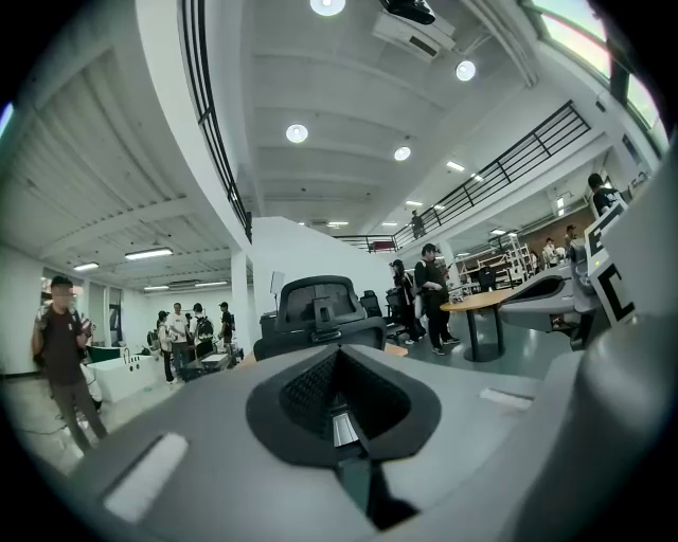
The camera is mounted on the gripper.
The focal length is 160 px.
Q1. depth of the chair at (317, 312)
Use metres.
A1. 0.484 metres

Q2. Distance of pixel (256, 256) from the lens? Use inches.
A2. 139.5 inches

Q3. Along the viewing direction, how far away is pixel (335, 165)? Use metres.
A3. 4.971 metres

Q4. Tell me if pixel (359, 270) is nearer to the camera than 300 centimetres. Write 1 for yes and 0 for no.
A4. 0

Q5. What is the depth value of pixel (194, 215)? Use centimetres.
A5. 171.5 centimetres

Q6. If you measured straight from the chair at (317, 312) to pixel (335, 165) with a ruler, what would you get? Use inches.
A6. 227.8 inches

